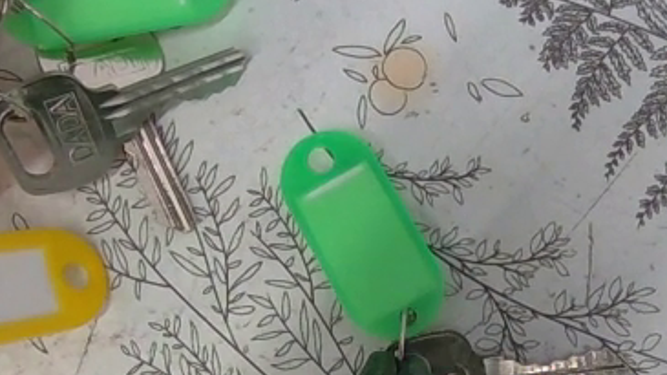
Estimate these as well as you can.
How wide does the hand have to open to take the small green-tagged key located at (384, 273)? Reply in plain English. Looks like 21 millimetres.
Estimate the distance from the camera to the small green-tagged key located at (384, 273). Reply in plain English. It's roughly 148 millimetres from the lens.
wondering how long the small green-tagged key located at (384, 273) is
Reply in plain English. 49 millimetres.
